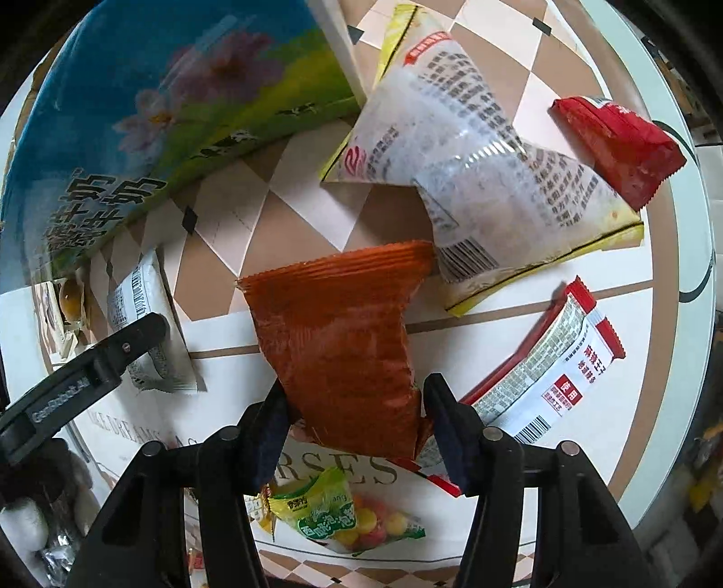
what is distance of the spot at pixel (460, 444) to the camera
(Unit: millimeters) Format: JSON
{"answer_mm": 70}

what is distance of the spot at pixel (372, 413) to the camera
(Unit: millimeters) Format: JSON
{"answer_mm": 94}

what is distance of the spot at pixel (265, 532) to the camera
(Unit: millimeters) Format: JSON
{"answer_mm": 197}

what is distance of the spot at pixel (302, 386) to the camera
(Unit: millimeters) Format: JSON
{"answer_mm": 96}

